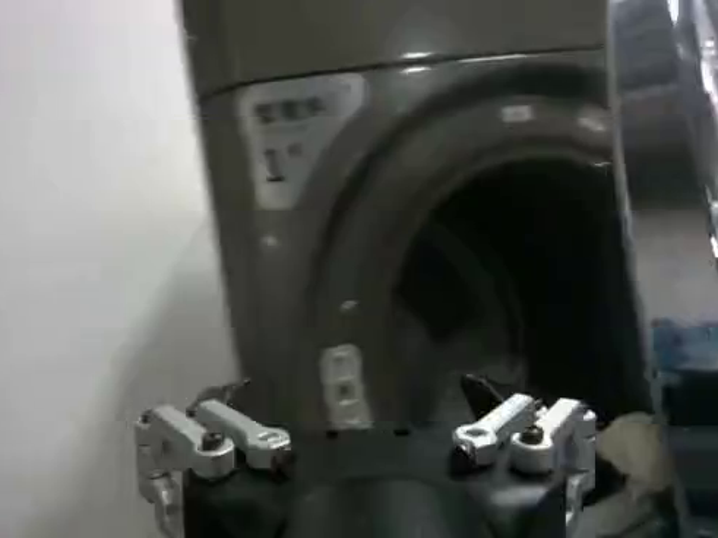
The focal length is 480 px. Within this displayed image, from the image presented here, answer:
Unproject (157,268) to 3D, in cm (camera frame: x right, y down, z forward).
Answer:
(-52.5, -0.2, 122.5)

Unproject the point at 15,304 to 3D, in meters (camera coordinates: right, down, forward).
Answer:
(-0.843, 0.088, 1.132)

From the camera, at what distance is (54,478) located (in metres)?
1.128

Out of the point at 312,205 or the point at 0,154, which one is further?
the point at 0,154

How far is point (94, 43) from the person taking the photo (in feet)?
4.009

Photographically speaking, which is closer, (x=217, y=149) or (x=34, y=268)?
(x=217, y=149)

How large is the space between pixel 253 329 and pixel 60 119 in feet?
3.570

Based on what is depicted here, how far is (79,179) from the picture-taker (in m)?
1.190

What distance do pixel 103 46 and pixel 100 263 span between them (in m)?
0.575

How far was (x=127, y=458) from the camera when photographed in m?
1.175

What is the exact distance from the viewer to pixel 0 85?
1155mm

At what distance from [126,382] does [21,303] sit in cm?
31.9

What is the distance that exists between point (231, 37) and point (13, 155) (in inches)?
39.62

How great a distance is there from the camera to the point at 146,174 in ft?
4.050

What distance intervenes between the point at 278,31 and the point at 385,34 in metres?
0.111

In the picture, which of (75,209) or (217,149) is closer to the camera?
(217,149)

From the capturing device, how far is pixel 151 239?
1.227 m

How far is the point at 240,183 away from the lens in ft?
1.494

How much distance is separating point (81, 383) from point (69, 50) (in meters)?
0.855

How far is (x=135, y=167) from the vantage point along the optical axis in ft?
4.029

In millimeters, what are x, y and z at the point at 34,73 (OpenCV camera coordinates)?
(-826, -497, 1177)
